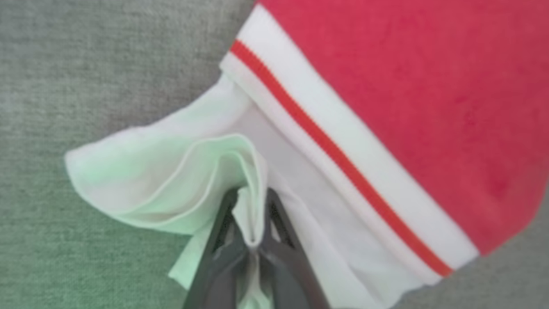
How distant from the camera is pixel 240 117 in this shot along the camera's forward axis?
0.279 ft

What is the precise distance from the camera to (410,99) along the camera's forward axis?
9.8cm

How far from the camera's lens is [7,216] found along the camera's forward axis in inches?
3.39

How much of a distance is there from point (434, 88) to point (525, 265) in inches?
3.05

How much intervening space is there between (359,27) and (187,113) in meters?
0.050

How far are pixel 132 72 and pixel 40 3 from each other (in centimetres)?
2.7

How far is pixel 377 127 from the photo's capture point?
9.7 cm

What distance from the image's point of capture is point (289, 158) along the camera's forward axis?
0.090 m

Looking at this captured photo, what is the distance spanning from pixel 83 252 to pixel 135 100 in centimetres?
4.5

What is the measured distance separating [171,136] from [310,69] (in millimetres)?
40

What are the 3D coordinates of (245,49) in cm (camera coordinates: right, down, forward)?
(-0.7, -2.7, 8.5)

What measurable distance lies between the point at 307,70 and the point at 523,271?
0.109m

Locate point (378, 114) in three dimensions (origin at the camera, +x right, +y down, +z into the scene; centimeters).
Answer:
(2.8, -1.1, 9.6)

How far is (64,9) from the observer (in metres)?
0.080

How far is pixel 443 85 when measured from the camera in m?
0.102

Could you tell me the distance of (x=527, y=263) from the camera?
126 millimetres

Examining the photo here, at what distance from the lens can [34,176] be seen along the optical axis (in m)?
0.086

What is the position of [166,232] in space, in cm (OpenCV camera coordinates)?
(-3.1, 2.2, 9.6)
